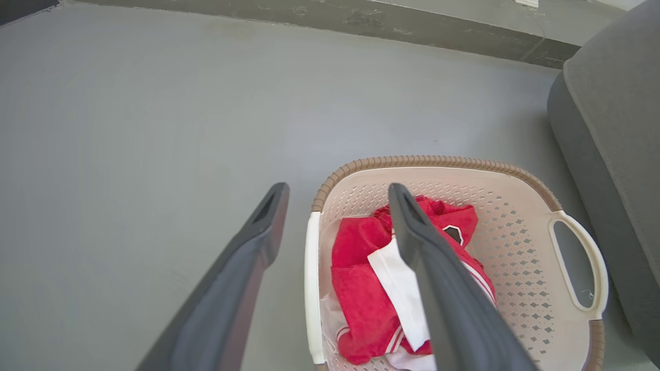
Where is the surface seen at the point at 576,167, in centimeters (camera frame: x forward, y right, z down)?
(42.8, 43.7, -1.8)

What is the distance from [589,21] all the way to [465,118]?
574 millimetres

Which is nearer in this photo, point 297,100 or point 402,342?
point 402,342

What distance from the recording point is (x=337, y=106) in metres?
0.459

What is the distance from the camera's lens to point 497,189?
313 millimetres

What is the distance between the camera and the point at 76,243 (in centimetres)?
29.9

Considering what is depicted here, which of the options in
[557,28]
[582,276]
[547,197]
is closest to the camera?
[547,197]

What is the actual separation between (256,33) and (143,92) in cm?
23.5

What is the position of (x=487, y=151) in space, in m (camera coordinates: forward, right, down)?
(0.479, 0.303, -0.050)

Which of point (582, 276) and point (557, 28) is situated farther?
point (557, 28)

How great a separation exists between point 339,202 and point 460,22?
507 millimetres

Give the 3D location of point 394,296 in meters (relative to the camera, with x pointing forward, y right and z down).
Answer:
(0.288, 0.074, 0.137)

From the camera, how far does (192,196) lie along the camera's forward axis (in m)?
0.350

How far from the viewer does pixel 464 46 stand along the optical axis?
0.577 m

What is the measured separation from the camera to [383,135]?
45.2 centimetres

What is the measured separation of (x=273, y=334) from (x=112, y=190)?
0.286 metres

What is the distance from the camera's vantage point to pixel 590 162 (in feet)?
1.311

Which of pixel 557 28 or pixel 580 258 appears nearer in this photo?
pixel 580 258

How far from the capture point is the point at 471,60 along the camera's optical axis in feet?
1.904

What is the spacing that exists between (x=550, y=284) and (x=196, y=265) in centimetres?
42.0

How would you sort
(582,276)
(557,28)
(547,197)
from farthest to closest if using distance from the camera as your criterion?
(557,28) > (582,276) > (547,197)

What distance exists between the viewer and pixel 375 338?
281mm

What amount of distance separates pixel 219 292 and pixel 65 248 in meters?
0.382
